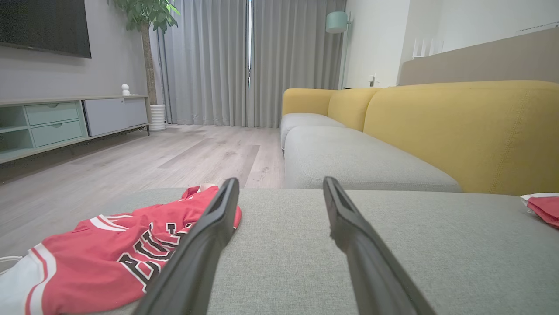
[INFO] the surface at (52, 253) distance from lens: 0.235m
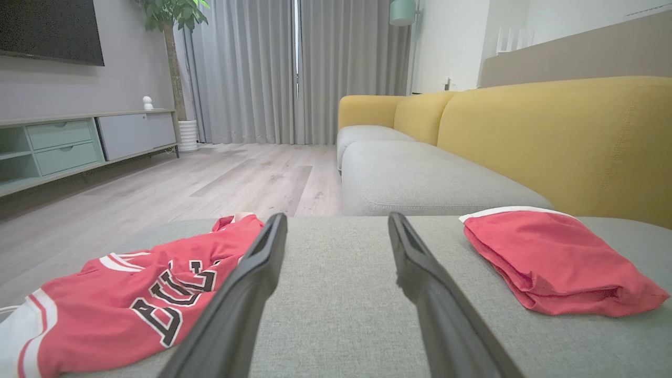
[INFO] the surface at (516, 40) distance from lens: 1.574m
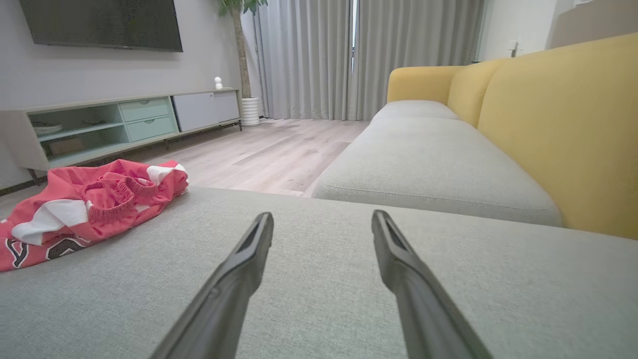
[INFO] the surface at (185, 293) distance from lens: 0.250m
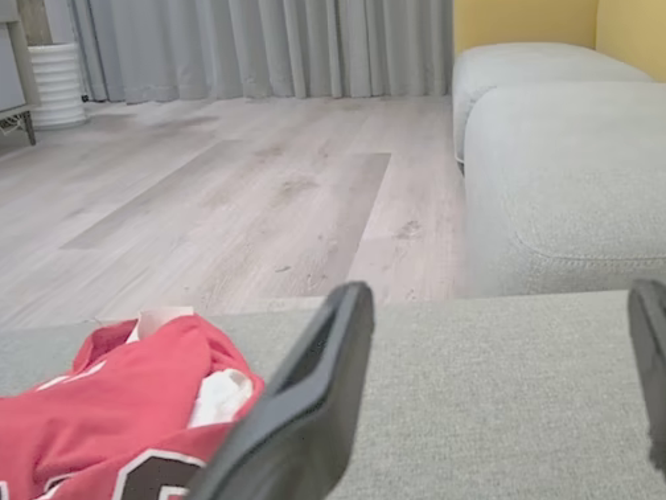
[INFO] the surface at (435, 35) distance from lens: 3.525m
